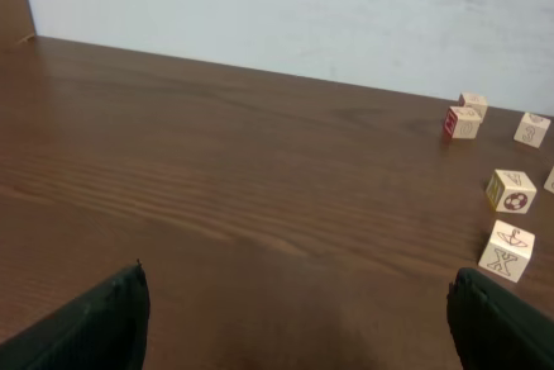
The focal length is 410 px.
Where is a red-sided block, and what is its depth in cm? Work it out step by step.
Pixel: (458, 122)
Endpoints: (462, 107), (462, 138)
Apparent size = 138 - 107 = 31 px
True size: about 3.8 cm
Distance from the camera = focal length * true size / apparent size = 410 * 3.8 / 31 = 50.3 cm
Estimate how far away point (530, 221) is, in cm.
38.3
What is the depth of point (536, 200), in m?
0.410
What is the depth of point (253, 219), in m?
0.353
